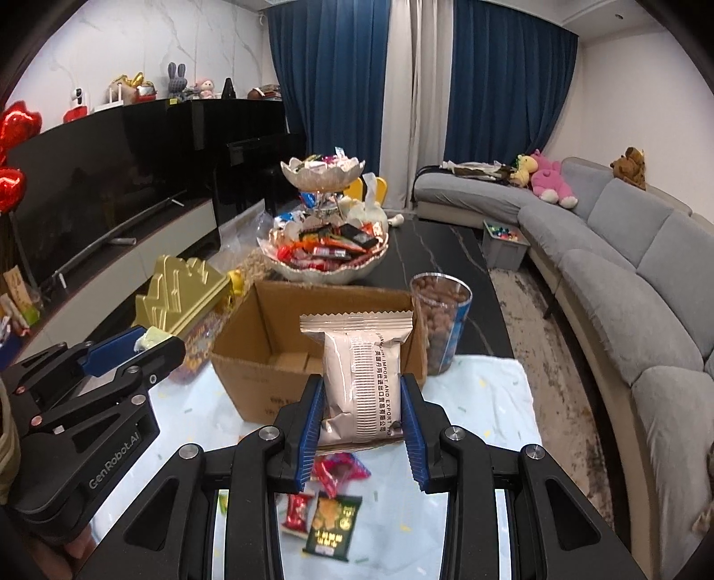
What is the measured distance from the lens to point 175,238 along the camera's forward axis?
1.254 meters

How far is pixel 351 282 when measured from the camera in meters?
0.657

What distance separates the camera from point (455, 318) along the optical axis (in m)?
0.375

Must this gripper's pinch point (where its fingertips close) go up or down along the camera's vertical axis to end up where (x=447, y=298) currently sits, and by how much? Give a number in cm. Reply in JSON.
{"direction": "up", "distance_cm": 5.1}

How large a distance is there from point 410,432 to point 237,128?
7.798 feet

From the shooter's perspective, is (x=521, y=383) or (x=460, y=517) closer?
(x=460, y=517)

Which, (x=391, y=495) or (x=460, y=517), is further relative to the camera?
(x=391, y=495)

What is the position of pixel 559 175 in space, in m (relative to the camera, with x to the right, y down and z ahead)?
(1.654, -1.102, 1.659)

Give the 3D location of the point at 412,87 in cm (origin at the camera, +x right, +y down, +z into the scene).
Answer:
(44.4, -191.9, 180.8)

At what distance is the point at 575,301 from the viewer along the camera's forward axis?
2.935 ft

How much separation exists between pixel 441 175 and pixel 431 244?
48.93 inches

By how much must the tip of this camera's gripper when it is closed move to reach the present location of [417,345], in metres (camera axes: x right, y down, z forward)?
(0.065, 0.008, 0.188)

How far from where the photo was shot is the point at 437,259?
2.532 ft

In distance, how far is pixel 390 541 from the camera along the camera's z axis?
23.0 cm

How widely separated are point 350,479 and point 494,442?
0.209 metres

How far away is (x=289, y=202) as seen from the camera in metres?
2.265

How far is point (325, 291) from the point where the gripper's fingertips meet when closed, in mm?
251

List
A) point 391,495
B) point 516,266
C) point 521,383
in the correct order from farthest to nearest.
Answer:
point 516,266 > point 521,383 > point 391,495

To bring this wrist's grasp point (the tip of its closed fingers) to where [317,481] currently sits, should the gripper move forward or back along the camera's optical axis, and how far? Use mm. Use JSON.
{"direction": "forward", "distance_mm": 162}

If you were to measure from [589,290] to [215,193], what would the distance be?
2.057 m

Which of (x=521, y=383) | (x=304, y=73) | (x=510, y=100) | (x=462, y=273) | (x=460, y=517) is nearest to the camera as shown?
(x=460, y=517)

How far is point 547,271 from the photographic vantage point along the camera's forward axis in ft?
3.883

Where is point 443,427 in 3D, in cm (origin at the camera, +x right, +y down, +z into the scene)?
(2.5, 3.6, 7.4)

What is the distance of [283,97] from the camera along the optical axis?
2.067 meters

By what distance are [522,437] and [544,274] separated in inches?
48.29

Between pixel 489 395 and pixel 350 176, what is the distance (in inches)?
20.00

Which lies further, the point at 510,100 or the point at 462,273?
the point at 510,100
